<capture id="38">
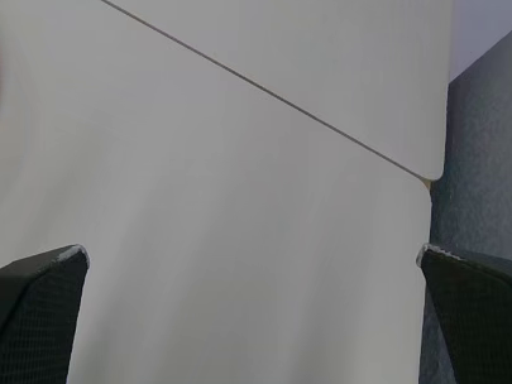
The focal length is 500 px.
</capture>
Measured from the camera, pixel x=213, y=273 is 202 mm away.
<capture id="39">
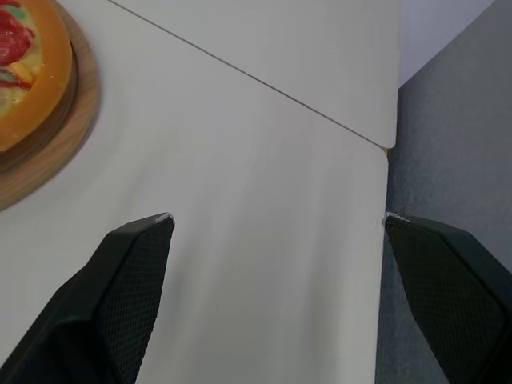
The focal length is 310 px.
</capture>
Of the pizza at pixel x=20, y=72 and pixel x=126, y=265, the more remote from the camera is the pizza at pixel x=20, y=72.
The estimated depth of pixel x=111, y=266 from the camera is 66 mm.
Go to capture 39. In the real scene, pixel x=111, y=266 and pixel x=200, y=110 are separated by 168 mm, point to point.
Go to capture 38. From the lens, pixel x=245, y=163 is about 239 mm away.
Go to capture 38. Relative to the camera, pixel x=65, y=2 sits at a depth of 236 mm.
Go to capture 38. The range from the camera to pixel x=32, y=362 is 70 mm.
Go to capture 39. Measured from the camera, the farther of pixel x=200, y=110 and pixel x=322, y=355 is pixel x=200, y=110.
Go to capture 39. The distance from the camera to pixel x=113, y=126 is 187 mm.
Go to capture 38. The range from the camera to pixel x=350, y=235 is 248 mm.
